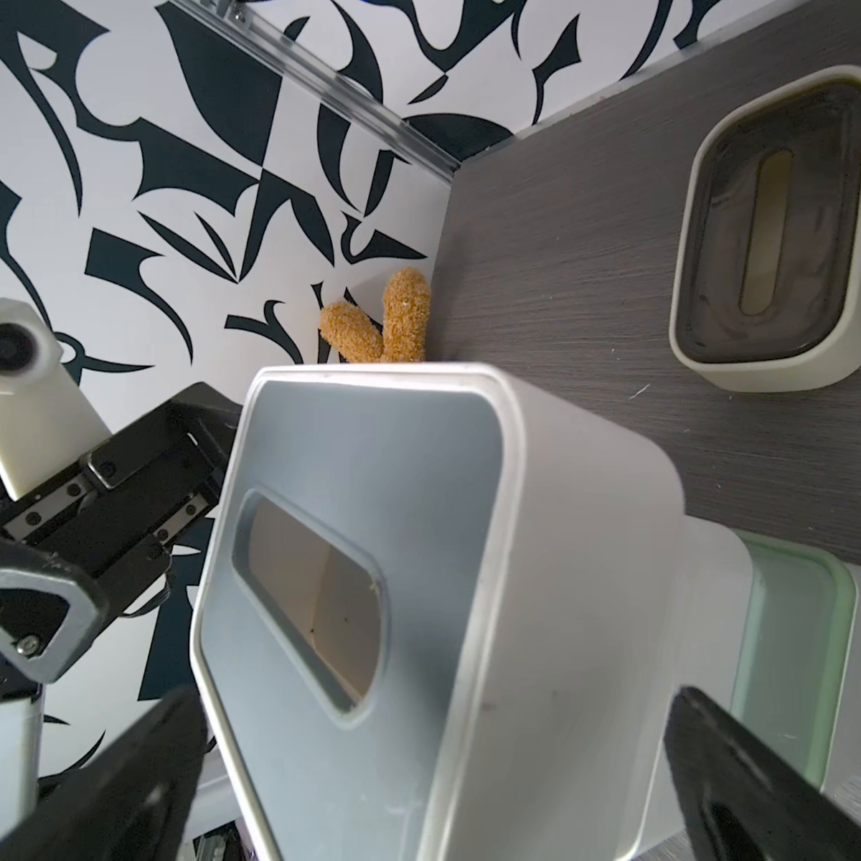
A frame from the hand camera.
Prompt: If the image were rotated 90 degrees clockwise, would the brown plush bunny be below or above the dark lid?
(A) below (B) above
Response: (B)

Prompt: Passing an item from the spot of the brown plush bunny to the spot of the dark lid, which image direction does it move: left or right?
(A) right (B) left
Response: (A)

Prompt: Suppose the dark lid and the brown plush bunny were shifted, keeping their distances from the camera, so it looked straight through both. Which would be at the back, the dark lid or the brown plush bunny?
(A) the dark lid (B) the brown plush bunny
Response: (B)

